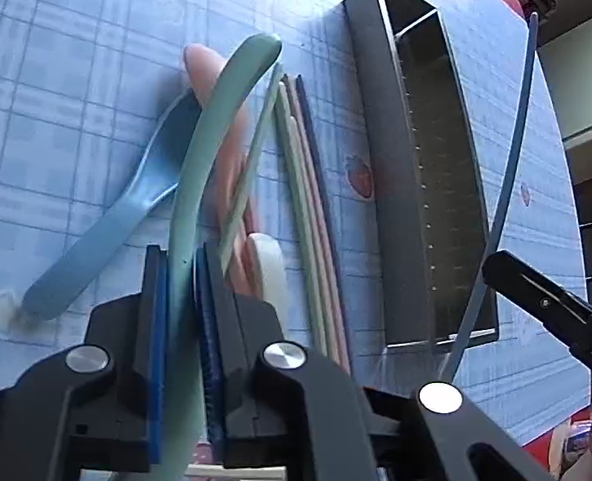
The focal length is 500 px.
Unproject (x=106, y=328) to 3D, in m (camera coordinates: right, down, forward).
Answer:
(-0.034, 0.017, 0.089)

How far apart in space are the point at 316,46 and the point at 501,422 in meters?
0.371

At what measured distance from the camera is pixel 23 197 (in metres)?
0.193

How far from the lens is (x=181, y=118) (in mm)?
237

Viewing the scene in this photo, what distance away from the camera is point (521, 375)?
18.27 inches

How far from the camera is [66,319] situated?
19.9cm

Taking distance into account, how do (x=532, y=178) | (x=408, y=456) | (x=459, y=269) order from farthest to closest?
1. (x=532, y=178)
2. (x=459, y=269)
3. (x=408, y=456)

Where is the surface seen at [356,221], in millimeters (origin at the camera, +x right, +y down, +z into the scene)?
(40, -12, 332)

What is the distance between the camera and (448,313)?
1.261 feet

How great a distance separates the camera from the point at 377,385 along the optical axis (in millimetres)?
319

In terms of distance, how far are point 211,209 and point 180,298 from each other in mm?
146

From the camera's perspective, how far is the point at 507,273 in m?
0.241

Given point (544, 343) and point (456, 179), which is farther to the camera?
point (544, 343)

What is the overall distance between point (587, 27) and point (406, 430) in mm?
2155

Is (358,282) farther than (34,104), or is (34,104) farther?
(358,282)

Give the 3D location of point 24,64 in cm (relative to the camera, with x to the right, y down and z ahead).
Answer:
(-12.6, -8.1, 20.0)

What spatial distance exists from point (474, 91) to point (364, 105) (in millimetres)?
216

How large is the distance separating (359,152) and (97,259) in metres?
0.208

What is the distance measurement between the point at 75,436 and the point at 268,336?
0.041 m

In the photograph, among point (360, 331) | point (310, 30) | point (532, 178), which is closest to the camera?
point (360, 331)

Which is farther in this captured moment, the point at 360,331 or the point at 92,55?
the point at 360,331

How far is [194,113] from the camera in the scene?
24.0 centimetres

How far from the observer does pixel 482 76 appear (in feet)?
1.752
